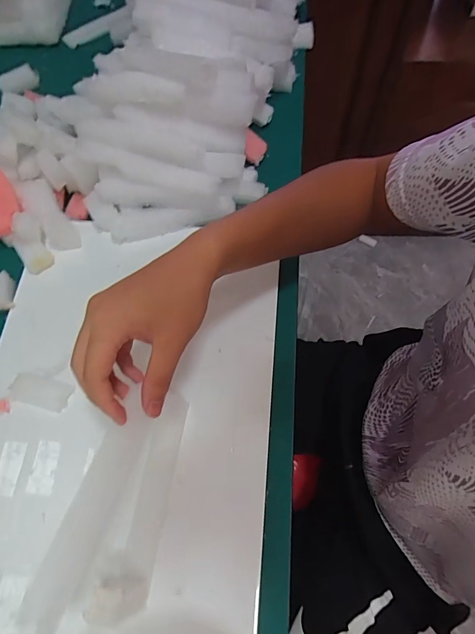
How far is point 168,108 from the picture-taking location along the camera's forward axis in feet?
1.444

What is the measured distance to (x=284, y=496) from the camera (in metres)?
0.342

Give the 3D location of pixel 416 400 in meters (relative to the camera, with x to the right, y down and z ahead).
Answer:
(0.196, 0.094, 0.405)

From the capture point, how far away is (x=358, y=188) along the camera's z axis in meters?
0.371

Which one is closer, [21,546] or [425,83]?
[21,546]

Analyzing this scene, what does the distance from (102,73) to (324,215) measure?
321 mm

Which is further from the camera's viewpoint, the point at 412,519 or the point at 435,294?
the point at 435,294

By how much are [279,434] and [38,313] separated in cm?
30.1

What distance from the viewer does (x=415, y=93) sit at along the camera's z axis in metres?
0.896

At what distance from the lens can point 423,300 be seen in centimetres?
120.8

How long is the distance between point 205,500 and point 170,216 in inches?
12.58

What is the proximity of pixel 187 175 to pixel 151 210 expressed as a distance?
5.8 cm

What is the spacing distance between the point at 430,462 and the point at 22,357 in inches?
16.27

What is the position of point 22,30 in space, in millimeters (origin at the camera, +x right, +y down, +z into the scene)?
(-329, -431, 638)

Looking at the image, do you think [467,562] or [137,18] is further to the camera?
[137,18]

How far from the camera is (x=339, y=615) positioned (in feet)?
1.305

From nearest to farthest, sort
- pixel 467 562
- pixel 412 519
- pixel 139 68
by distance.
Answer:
pixel 467 562
pixel 412 519
pixel 139 68

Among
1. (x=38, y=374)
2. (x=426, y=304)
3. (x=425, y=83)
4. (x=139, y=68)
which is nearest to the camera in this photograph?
(x=38, y=374)

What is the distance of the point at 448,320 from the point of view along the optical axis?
1.062ft

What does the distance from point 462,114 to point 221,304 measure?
881mm

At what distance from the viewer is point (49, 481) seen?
1.143 ft

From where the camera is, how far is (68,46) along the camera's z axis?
64.9cm

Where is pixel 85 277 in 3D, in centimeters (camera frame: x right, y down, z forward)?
(-17.8, -4.2, 45.6)
